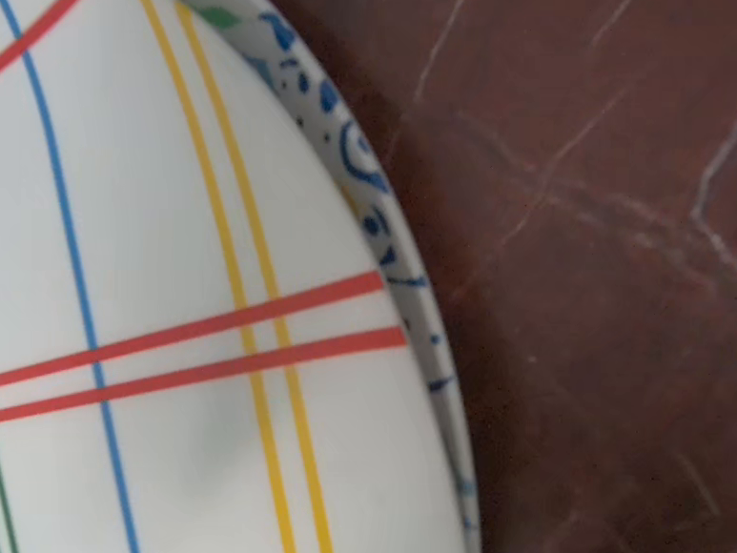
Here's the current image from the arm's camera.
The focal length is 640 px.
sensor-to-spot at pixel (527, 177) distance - 10.7 cm
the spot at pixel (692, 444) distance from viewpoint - 9.6 cm
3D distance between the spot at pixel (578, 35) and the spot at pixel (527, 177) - 2.0 cm
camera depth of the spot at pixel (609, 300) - 10.1 cm
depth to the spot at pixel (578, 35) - 10.4 cm
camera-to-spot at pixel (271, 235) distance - 11.0 cm
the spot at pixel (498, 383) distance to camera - 10.9 cm
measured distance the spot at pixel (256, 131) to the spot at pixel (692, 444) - 8.2 cm
